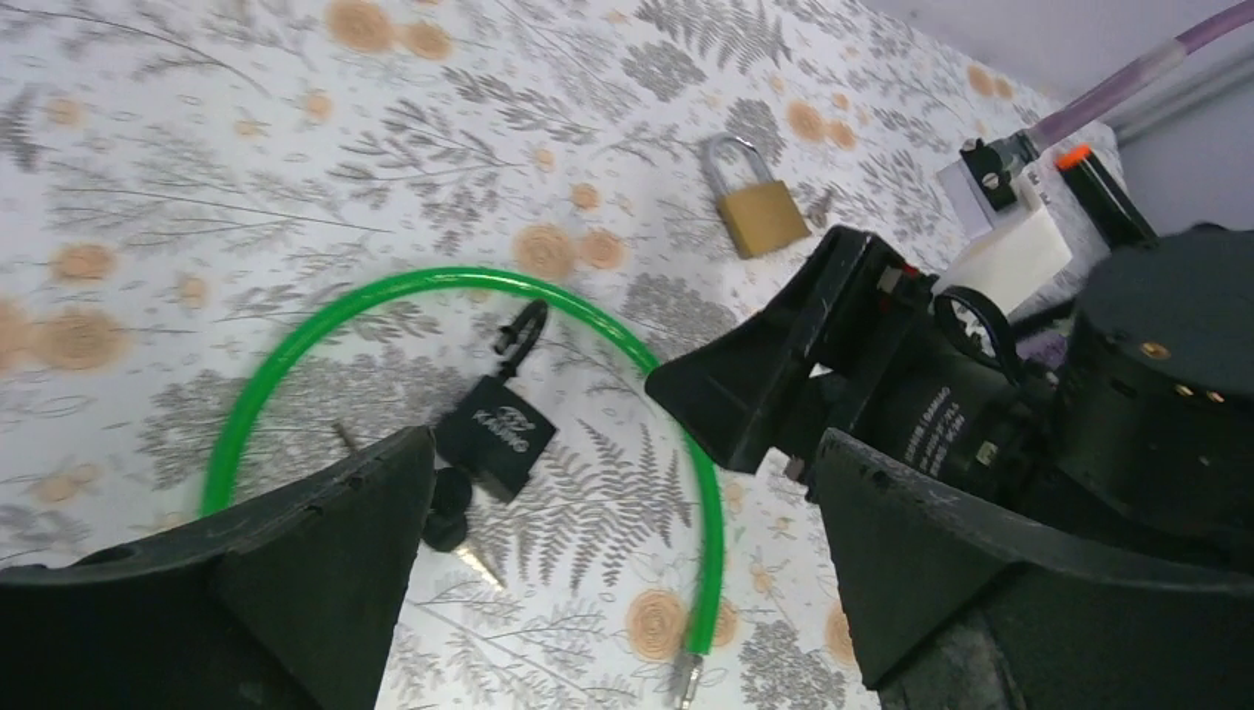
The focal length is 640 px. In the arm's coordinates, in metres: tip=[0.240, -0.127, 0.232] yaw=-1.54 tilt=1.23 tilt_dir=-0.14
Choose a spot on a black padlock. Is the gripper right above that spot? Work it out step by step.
Black padlock: pixel (494, 435)
Spot straight below the gripper: (452, 511)
Gap right in the picture: about 0.017 m
Gap up in the picture: about 0.039 m
Picture right, in the arm's axes = (cos(yaw), sin(yaw)) = (cos(-1.54), sin(-1.54)) = (0.031, -1.000)
Picture up, in the arm's axes = (-sin(yaw), cos(yaw)) = (1.000, 0.031)
Move = gap right * picture right + gap up * picture up = 0.017 * (0.031, -1.000) + 0.039 * (1.000, 0.031) = (0.040, -0.016) m
Target = tip + move = (0.240, -0.127) + (0.040, -0.016) = (0.280, -0.143) m
Distance to move = sqrt(0.040^2 + (-0.016)^2) = 0.043 m
Lined up (within 0.02 m)? 0.043 >= 0.02, so no
